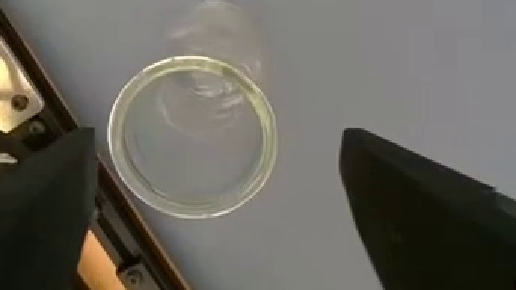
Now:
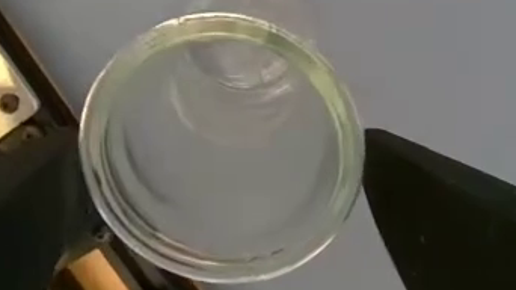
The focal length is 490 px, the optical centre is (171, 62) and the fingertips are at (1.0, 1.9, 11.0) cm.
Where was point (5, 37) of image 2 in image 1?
[17, 47]
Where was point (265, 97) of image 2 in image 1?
[223, 104]
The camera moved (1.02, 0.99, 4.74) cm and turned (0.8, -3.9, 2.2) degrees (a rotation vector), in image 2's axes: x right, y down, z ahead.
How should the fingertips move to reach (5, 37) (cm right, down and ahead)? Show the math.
Same point in image 1: (17, 47)
Lens distortion: small
With the camera's turn undone = (17, 47) rotated by (-0.8, 3.9, -2.2) degrees = (53, 59)
Parallax in x = 53 - 5 = 48 px
Pixels from centre = 53 - 171 = -118 px
Depth = (focal length * move right - pixels from centre * move ahead) / parallax = (490 * 1.02 - (-118) * 4.74) / 48 = (499.8 - (-559.32)) / 48 = 1059.12 / 48 = 22.1 cm
Right of the camera = (x - centre x) * depth / focal length = (5 - 171) * 22.1 / 490 = -7.5 cm
Down from the camera = (y - centre y) * depth / focal length = (37 - 62) * 22.1 / 490 = -1.1 cm
Offset = (right, down, depth) - fingertips = (-7.5, -1.1, 22.1) - (1.0, 1.9, 11.0) = (-8.5, -3.0, 11.1) cm
If I closed now, would that point be between the fingertips? no
